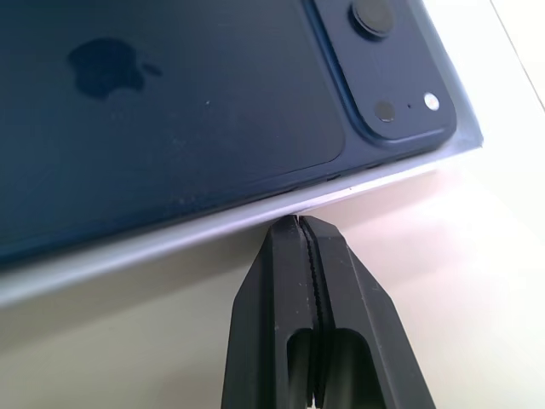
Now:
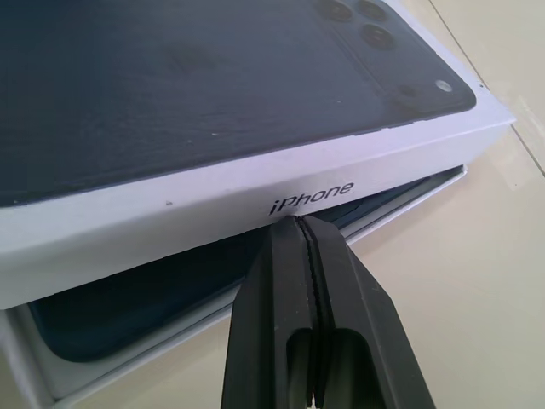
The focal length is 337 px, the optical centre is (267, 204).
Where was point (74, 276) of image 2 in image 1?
out of view
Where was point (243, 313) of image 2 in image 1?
on the gripper
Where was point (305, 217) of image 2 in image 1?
on the gripper
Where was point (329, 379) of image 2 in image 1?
on the gripper
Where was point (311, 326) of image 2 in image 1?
on the gripper
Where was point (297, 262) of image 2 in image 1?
on the gripper
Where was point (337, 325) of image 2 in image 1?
on the gripper
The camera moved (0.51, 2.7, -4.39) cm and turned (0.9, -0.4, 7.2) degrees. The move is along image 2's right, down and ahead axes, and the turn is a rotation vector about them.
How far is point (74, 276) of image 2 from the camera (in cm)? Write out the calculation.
Match in image 1: out of view, so can't triangulate
Estimated depth ≈ 7.6 cm
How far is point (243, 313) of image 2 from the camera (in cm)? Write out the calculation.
Match in image 1: it moves with the camera, so can't triangulate
Estimated depth ≈ 6.4 cm
